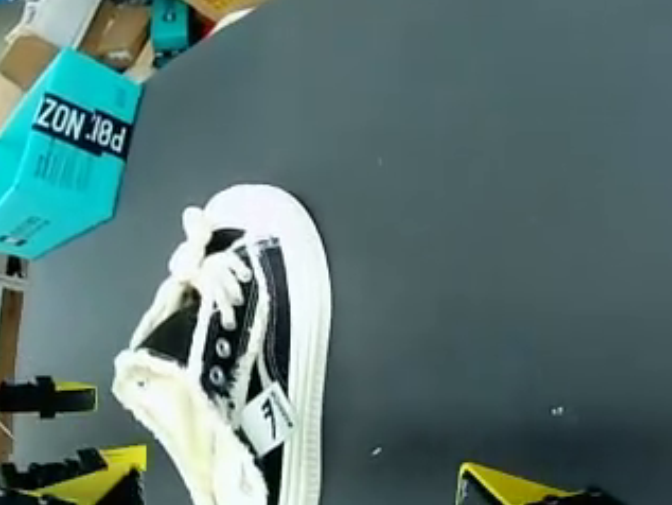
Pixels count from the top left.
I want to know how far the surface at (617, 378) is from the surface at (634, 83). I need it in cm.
Roughly 18.0 centimetres.
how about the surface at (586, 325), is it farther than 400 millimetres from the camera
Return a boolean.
False
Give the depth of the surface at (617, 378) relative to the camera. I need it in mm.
Looks like 194 millimetres.
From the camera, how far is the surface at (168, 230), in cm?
I'd say 44.8 centimetres.
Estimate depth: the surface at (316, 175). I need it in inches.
Approximately 13.7 inches.
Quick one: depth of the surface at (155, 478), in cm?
36.2 centimetres from the camera.
